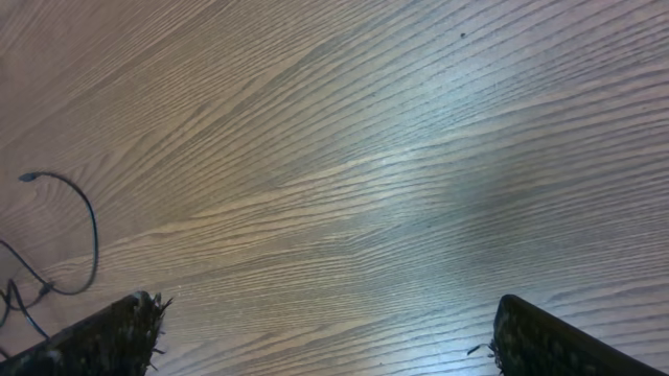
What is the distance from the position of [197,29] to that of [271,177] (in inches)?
7.50

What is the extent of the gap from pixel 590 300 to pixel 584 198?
0.284 ft

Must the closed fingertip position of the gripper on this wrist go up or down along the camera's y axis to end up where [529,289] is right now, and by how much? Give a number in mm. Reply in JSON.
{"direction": "down", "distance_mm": 57}

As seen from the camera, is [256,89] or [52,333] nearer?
[256,89]

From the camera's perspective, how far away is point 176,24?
1.296 ft

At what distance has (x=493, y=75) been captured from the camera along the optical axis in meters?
0.285

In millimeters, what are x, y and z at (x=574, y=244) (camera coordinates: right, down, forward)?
(203, 49, 281)

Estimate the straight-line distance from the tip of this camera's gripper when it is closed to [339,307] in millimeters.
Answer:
291

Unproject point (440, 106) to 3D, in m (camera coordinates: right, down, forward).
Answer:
(0.098, -0.072, 0.304)

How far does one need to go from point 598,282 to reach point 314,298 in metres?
0.265

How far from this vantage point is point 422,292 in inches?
13.11

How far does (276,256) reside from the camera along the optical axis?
389 millimetres

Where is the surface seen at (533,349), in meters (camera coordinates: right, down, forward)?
(0.047, 0.038, 0.079)

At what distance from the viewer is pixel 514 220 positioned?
29.5 centimetres

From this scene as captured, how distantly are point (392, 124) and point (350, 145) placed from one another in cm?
4.6

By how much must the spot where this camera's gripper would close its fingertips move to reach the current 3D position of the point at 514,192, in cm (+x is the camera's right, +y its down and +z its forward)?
(15.9, -2.9, 19.7)

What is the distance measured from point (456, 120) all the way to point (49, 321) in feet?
2.337

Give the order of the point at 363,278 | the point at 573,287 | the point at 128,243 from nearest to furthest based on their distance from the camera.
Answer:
the point at 573,287
the point at 363,278
the point at 128,243

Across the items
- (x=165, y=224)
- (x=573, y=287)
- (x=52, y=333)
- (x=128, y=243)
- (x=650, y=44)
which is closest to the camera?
(x=650, y=44)

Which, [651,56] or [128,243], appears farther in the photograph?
[128,243]

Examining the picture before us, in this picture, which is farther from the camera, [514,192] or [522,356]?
[514,192]

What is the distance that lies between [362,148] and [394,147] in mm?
32

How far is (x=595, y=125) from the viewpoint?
10.42 inches

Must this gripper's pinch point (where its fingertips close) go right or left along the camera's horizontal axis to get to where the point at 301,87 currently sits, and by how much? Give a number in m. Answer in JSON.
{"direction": "left", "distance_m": 0.030}

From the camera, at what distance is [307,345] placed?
390 mm

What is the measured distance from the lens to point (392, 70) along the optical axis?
31.5 centimetres

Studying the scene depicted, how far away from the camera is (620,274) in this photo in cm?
27.2
